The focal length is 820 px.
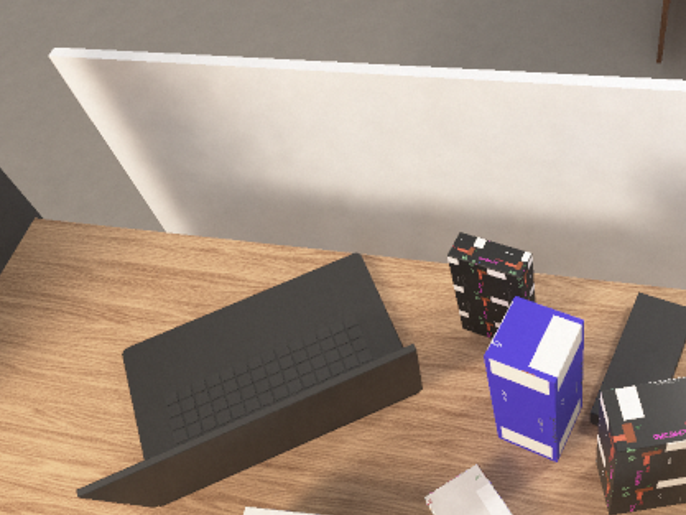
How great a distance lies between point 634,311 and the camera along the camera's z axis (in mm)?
973

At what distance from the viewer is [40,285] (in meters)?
1.257

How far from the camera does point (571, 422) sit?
91.9 cm

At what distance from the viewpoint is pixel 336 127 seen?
1.299 m

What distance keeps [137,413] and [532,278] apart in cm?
52.8

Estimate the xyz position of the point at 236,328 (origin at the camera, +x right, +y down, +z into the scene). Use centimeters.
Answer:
(-14.1, 9.5, 111.8)

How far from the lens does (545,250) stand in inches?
55.37

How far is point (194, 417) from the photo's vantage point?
1053 millimetres

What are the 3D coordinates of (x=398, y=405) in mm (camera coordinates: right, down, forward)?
(69, 183, 1010)

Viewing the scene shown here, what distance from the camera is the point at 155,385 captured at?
1.095 meters

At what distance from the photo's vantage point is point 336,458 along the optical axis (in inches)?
38.94

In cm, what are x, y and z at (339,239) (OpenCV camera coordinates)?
(-0.5, -3.4, 156.5)

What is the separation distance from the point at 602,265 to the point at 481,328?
469 millimetres

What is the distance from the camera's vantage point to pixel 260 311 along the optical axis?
3.691 ft
